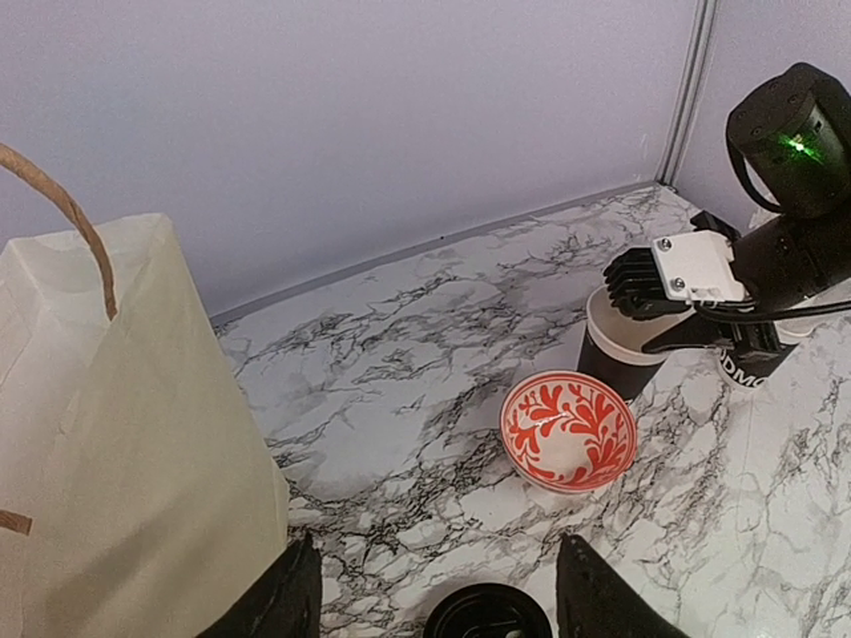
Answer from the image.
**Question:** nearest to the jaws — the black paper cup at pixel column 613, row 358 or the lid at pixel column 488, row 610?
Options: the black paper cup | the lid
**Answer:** the lid

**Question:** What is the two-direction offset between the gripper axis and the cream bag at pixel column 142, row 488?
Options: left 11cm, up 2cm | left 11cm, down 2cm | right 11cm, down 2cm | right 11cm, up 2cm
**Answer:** left 11cm, down 2cm

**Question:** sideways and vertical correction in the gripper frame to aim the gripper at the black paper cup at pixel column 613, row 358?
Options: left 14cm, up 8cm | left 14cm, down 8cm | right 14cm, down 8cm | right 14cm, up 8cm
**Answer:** right 14cm, down 8cm

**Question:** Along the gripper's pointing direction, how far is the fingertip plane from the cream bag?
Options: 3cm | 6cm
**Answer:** 3cm

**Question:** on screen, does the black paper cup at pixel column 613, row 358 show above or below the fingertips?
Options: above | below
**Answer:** above

